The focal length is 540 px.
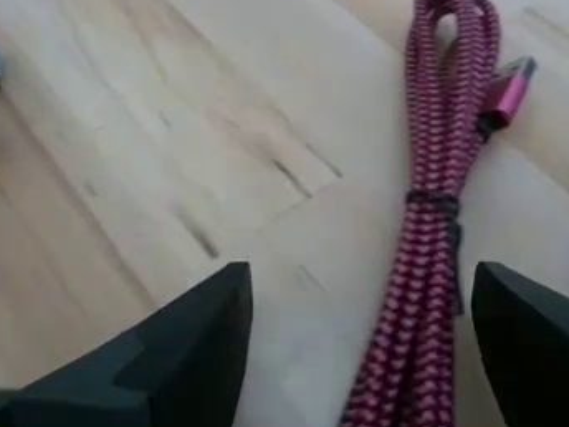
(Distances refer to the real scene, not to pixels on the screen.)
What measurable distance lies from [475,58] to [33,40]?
0.428 ft

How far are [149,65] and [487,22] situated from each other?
0.100m

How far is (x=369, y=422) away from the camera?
9.6 cm

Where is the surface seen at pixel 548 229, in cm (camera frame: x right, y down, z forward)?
(6.7, 0.4, 13.1)

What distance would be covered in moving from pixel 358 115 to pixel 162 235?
2.51 inches

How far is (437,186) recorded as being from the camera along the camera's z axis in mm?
121

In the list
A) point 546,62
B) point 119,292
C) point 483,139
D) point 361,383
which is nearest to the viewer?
point 361,383

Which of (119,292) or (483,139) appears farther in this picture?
(483,139)

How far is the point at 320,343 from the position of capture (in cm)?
11.5

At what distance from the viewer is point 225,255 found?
4.95 inches

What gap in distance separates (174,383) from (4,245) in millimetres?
80

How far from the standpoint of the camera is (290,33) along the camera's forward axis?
0.555 ft

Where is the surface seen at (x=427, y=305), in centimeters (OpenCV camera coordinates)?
(2.9, 1.8, 10.5)

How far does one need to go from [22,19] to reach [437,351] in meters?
0.157

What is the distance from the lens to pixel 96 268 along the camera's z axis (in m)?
0.123

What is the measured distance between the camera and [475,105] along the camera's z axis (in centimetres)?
13.4

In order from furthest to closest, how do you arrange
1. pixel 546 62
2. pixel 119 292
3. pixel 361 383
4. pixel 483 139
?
pixel 546 62, pixel 483 139, pixel 119 292, pixel 361 383

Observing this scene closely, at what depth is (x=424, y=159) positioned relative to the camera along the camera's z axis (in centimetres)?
12.7

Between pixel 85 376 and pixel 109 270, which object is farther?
pixel 109 270

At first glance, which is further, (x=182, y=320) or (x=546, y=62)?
(x=546, y=62)

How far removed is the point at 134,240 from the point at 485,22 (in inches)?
4.49

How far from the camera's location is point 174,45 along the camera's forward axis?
0.540ft

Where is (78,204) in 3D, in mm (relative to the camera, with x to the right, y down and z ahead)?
(-50, -2, 132)
